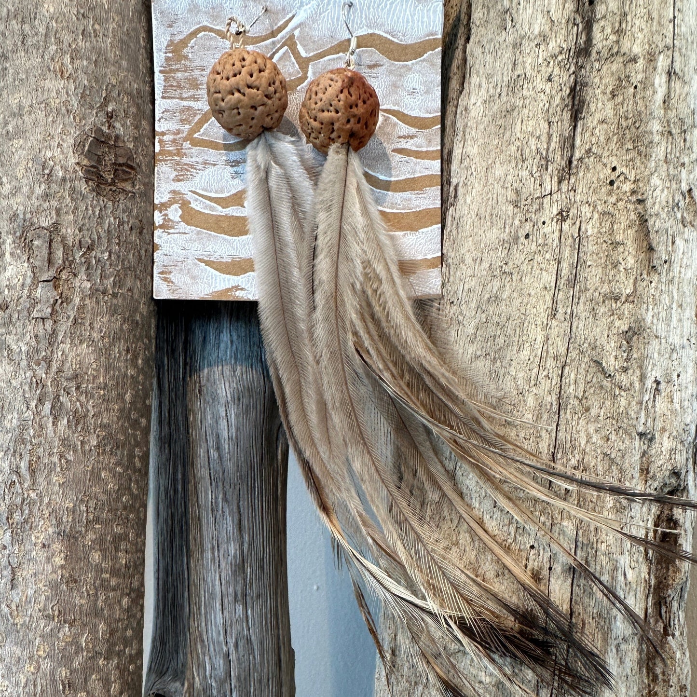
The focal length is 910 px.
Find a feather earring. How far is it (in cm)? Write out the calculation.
Position in the image: (267, 184)
Opposite edges: (234, 17), (281, 410)
Size in the image = √((281 - 234)² + (410 - 17)²) = 396 px
Real size ≈ 9.6 cm
Depth = focal length × real size / size in the image = 910 × 9.6 / 396 = 22.1 cm
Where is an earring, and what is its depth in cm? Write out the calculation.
Position in the image: (246, 87)
Opposite edges: (235, 17), (253, 139)
Size in the image = √((253 - 235)² + (139 - 17)²) = 123 px
Real size ≈ 2.9 cm
Depth = focal length × real size / size in the image = 910 × 2.9 / 123 = 21.5 cm
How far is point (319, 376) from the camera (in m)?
0.219
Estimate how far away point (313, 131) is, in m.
0.218
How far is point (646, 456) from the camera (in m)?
0.215
